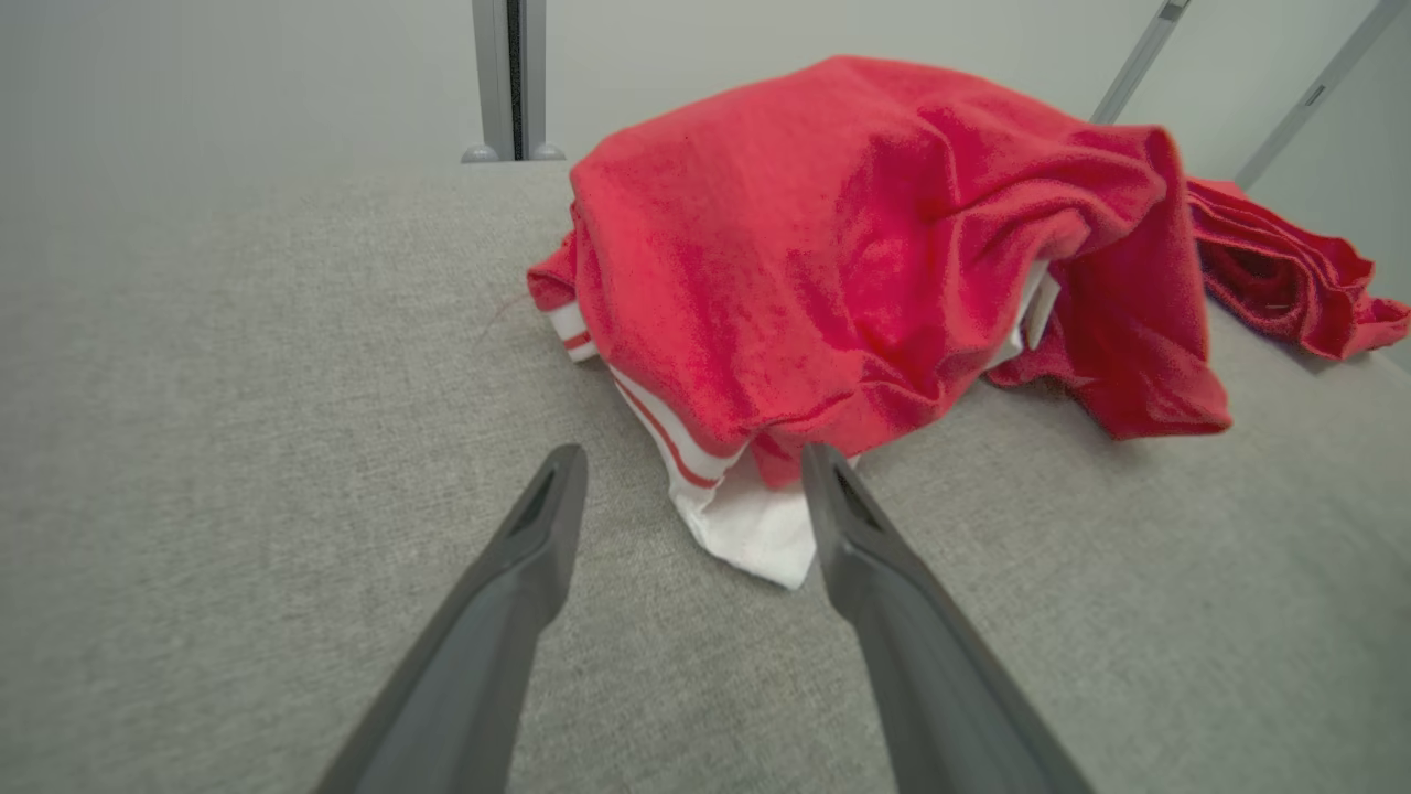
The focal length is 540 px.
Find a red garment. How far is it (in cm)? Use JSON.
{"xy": [820, 216], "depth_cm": 12.2}
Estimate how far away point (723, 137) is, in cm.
13.6
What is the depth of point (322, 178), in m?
0.25
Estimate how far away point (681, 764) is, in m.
0.11
